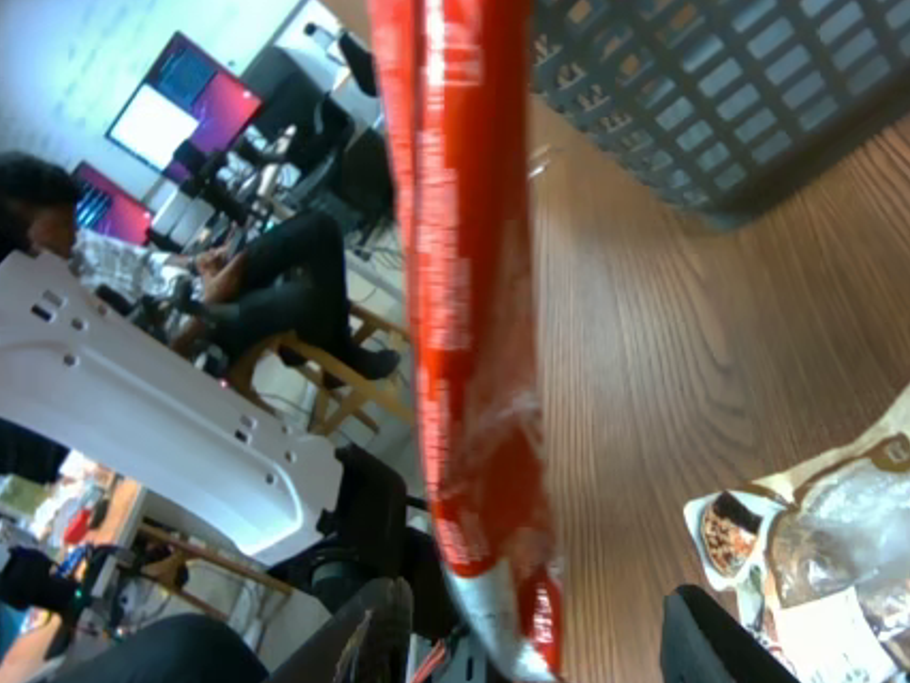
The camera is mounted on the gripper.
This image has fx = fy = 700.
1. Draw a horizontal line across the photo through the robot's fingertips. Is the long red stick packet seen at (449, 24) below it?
No
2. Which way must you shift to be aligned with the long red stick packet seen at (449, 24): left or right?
Left
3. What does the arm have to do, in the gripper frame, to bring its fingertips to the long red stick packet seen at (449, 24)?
0.010 m left, then 0.073 m up, then 0.016 m forward
